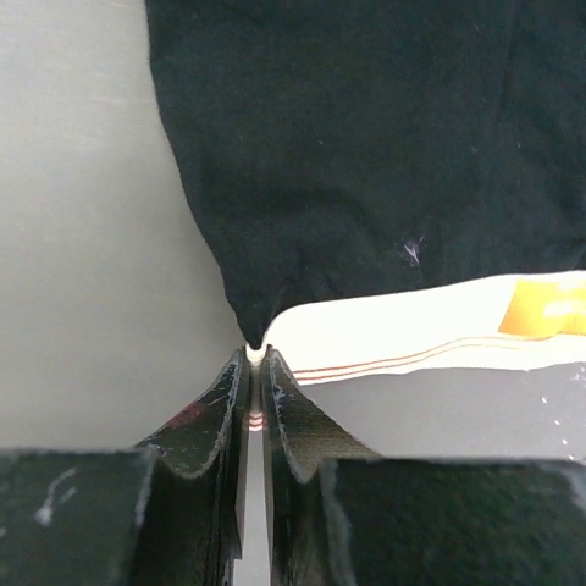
Operator: Is the black fabric located at 372,147 on the gripper's line, within 2.8 centimetres? Yes or no?
Robot: no
Operator: Along the direction of approach, how far does the black fabric located at 372,147 lie ahead of the tips, in centimeters? A rough figure will do. Don't use digits.
Robot: five centimetres
